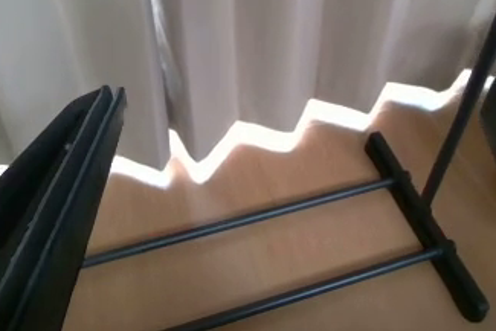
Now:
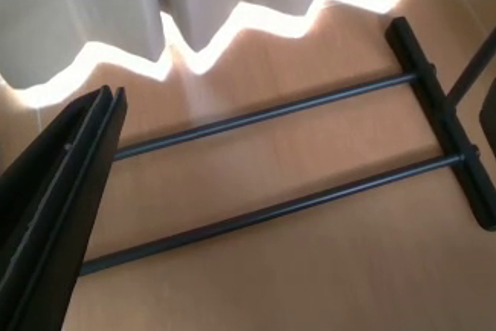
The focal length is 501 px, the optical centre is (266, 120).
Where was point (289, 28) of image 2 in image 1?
[279, 143]
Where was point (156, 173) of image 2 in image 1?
[158, 270]
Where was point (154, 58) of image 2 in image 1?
[160, 167]
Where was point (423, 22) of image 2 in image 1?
[396, 136]
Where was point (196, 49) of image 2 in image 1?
[197, 159]
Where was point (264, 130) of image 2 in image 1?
[259, 231]
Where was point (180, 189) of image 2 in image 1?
[181, 285]
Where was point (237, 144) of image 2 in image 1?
[234, 243]
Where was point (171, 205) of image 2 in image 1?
[172, 300]
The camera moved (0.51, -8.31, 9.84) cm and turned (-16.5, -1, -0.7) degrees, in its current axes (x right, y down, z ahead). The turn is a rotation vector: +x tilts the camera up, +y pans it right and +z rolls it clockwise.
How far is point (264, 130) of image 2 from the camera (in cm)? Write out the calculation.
Match in image 1: (259, 231)
Lens distortion: small
Corrected for the turn = (259, 231) rotated by (16.5, 1, 0.7) degrees = (267, 85)
Shift in y = 85 − 130 = -45 px
Pixels from centre = 85 − 120 = -35 px
Depth = (focal length × move down − pixels from centre × move ahead) ÷ shift = (501 × (-8.31) − (-35) × 9.84) ÷ (-45) = (-4163.31 − (-344.4)) ÷ (-45) = -3818.91 ÷ (-45) = 84.9 cm
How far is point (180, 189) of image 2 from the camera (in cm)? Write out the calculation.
Match in image 1: (181, 285)
Lens distortion: small
Corrected for the turn = (181, 285) rotated by (16.5, 1, 0.7) degrees = (193, 134)
Shift in y = 134 − 189 = -55 px
Pixels from centre = 134 − 120 = 14 px
Depth = (focal length × move down − pixels from centre × move ahead) ÷ shift = (501 × (-8.31) − 14 × 9.84) ÷ (-55) = (-4163.31 − 137.76) ÷ (-55) = -4301.07 ÷ (-55) = 78.2 cm
